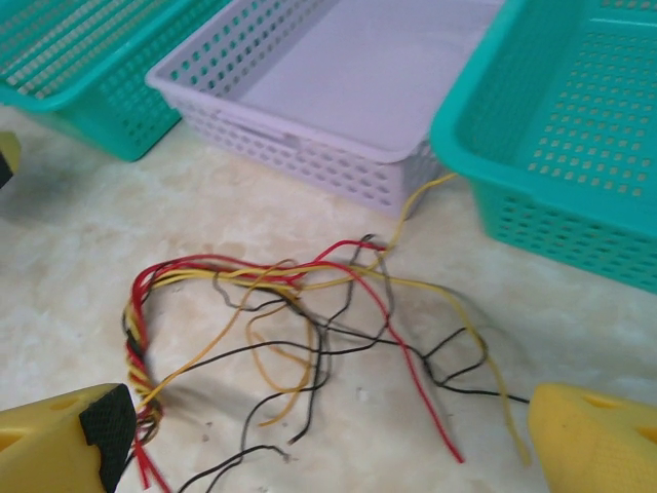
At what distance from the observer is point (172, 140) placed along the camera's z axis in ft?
1.390

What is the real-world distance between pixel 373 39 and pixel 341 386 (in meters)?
0.376

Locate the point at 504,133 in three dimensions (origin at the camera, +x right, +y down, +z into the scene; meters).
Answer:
(0.126, -0.084, 0.288)

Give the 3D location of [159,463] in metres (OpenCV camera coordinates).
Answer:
(-0.106, 0.134, 0.251)

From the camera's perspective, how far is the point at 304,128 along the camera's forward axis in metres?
0.268

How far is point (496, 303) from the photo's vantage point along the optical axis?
0.875 feet

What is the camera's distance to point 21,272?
1.192 ft

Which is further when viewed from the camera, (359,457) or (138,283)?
(138,283)

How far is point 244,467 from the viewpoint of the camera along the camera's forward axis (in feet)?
0.792

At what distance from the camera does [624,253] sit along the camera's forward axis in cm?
21.5

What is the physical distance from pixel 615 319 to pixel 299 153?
23.3 centimetres

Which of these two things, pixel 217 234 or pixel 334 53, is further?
pixel 334 53

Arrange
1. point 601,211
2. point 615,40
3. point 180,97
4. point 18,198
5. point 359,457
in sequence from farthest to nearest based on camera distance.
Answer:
point 18,198 → point 615,40 → point 180,97 → point 359,457 → point 601,211

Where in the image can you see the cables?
[319,341]

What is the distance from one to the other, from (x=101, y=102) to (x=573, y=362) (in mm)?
403

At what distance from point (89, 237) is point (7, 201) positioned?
5.29 inches

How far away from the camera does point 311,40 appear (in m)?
0.468

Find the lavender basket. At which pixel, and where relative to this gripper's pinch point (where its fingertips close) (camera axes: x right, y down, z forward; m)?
(309, 154), offset (-0.014, -0.103, 0.191)

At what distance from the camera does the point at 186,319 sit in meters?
0.304
